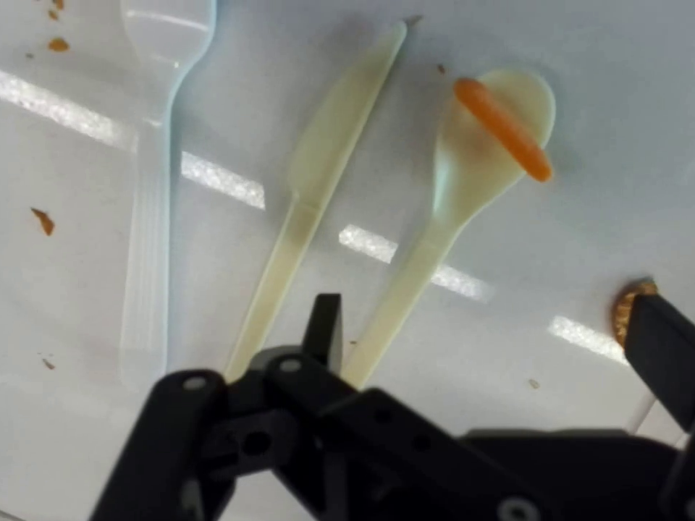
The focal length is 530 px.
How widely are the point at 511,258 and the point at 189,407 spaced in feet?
0.45

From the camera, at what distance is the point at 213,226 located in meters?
0.19

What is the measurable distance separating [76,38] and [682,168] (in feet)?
0.68

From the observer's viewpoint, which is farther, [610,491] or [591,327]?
[591,327]

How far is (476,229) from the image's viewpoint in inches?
7.58

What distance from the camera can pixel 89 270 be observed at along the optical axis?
0.639 feet

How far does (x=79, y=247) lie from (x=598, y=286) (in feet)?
0.63

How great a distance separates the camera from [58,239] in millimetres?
190

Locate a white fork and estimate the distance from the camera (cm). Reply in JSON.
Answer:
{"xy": [149, 275], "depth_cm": 19.4}

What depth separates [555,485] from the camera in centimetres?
8.2

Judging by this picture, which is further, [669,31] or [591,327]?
[591,327]

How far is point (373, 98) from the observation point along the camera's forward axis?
17.3cm

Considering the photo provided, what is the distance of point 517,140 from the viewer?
0.559ft

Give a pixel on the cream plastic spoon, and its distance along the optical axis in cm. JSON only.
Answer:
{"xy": [415, 275], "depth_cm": 19.8}

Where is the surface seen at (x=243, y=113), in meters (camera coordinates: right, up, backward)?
(-0.033, 0.048, -0.175)

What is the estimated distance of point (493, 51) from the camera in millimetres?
169

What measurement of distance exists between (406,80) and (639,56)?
7.8cm

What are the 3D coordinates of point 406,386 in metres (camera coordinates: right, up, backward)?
(0.025, -0.052, -0.218)

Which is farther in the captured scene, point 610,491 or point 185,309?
point 185,309

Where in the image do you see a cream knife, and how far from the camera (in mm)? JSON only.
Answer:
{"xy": [347, 116], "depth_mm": 175}
